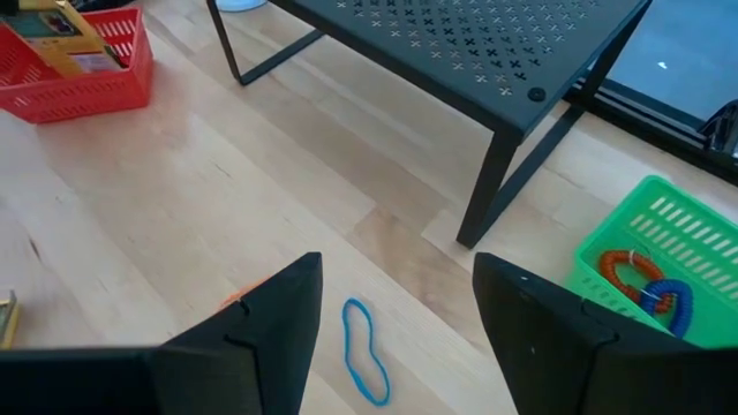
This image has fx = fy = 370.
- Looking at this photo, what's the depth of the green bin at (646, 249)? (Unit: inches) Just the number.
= 12.6
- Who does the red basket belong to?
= I can't tell from the photo who owns the red basket.
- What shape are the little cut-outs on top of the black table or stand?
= Small crosses or X shapes
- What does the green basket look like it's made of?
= Plastic
